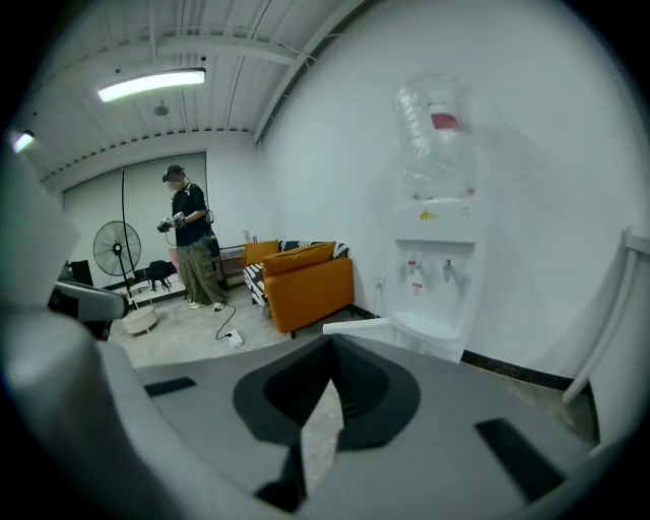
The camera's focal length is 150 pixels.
the camera and the surface at [391, 146] less than 1.4 meters apart?
yes
Camera distance of the surface at [237, 137] in metres? Leave out the unit.
2.35
How far back from the lens is the surface at [201, 301] in metres? Leave out the unit.
1.77
Depth order question: does the surface at [240, 274] come after the surface at [412, 250] going away from the camera?
yes
